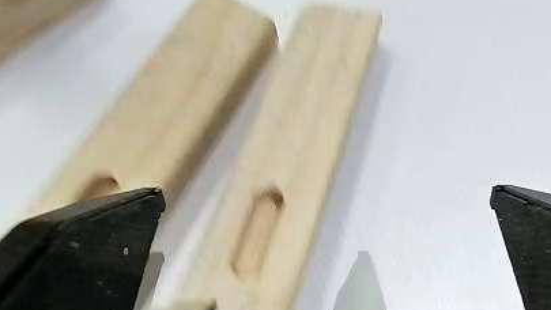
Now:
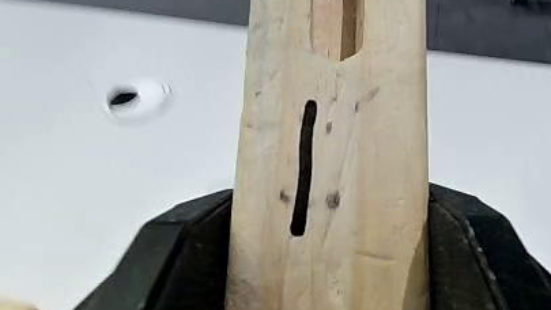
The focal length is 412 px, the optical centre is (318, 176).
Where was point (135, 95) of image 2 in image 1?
out of view
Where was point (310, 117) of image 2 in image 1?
moved
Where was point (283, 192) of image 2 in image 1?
moved
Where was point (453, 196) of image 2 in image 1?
on the gripper
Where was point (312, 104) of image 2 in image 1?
moved
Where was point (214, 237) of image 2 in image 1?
on the gripper
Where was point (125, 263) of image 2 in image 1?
on the gripper
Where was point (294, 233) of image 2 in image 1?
moved
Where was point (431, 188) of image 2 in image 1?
on the gripper
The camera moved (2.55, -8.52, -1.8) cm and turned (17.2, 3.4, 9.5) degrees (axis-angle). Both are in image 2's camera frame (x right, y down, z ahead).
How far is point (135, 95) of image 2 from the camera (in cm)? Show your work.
Match in image 1: out of view, so can't triangulate
Depth by eye ≈ 35.7 cm
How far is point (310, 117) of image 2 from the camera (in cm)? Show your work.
Match in image 1: it moved, so can't triangulate
Depth by eye ≈ 8.9 cm
